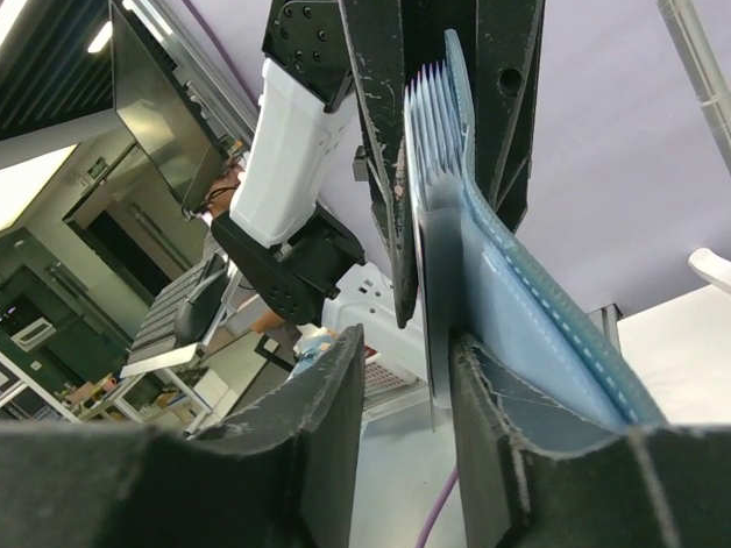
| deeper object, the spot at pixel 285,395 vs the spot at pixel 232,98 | the spot at pixel 232,98 |
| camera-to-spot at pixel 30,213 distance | 493.4 cm |
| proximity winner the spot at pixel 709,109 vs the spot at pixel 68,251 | the spot at pixel 709,109 |
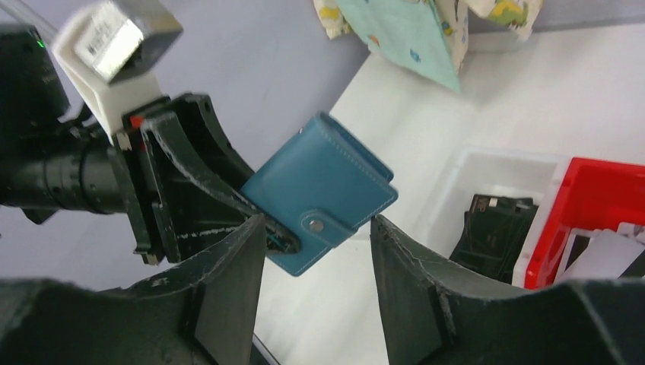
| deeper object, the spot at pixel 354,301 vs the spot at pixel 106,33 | the spot at pixel 354,301 |
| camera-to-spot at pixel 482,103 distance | 55.7 cm |
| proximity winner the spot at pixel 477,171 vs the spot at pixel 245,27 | the spot at pixel 477,171 |
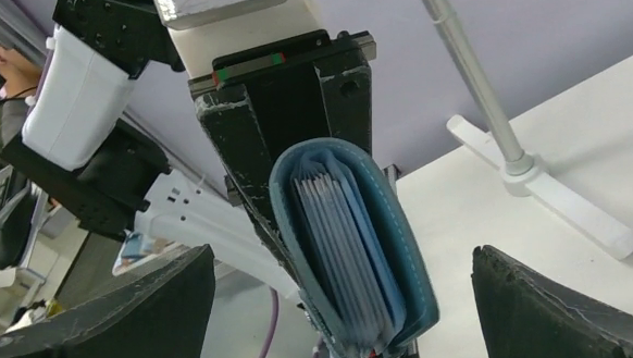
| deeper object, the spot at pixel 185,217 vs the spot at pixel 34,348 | the spot at pixel 185,217 |
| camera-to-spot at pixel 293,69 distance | 18.9 cm |
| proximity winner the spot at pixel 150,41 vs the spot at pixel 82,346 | the spot at pixel 82,346 |
